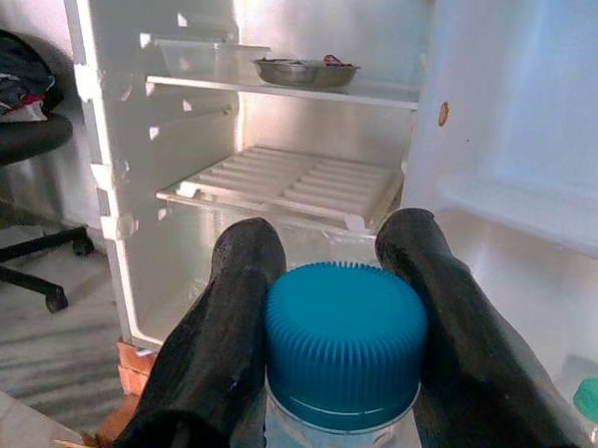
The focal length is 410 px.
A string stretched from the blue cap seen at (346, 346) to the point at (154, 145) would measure 23.6 inches.
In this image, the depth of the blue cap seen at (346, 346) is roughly 2.4 inches.
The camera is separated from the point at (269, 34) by 29.0 inches.
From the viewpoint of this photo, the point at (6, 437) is 29.9 inches away.
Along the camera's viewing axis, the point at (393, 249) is 3.5 inches out.
